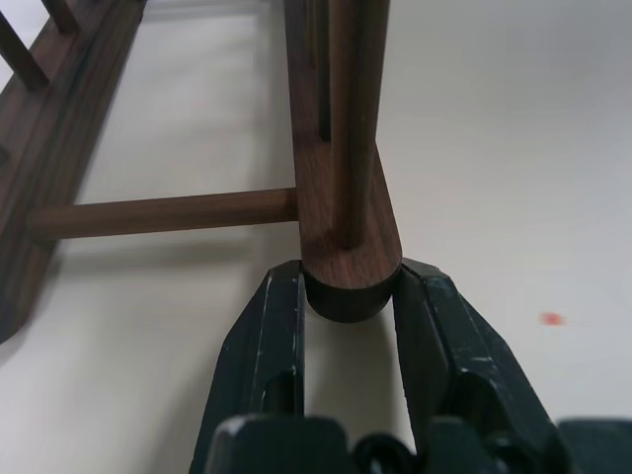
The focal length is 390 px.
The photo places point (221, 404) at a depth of 6.1 centimetres.
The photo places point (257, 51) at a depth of 18.9 centimetres.
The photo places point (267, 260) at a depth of 12.3 centimetres.
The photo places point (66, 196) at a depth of 14.0 centimetres.
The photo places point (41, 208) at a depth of 11.8 centimetres.
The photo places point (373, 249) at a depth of 9.2 centimetres.
